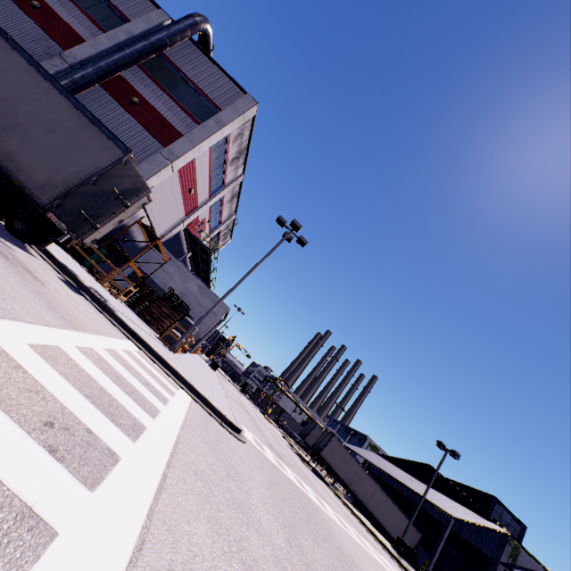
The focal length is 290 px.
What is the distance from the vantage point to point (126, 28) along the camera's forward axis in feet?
59.3

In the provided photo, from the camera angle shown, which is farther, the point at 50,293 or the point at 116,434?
the point at 50,293

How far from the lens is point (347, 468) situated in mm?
32469

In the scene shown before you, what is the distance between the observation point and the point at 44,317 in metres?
4.98

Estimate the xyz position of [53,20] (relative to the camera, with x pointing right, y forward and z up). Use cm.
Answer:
(-1397, 1716, 1595)

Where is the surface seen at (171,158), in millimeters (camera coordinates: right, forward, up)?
(-6711, 16844, 7501)

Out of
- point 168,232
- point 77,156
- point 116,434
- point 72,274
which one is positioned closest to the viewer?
point 116,434

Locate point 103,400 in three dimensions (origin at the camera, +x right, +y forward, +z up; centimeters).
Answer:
(-258, 406, -163)

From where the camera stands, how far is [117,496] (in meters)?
2.57

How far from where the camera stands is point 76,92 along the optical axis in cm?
1505

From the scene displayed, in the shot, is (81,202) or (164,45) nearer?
(81,202)

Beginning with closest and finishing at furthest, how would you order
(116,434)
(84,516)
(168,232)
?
(84,516) < (116,434) < (168,232)

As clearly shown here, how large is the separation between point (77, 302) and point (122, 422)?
18.8 ft

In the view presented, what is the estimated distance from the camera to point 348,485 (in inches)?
1264

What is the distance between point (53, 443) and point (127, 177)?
811 cm

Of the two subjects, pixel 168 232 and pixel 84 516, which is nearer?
pixel 84 516

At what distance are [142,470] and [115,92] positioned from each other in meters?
21.3

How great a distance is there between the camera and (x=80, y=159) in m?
7.90

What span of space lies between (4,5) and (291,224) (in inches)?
823

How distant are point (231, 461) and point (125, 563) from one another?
533cm

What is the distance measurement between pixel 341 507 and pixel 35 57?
3545cm

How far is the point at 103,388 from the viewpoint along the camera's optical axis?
4.41 m

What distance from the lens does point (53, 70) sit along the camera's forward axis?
53.3 feet
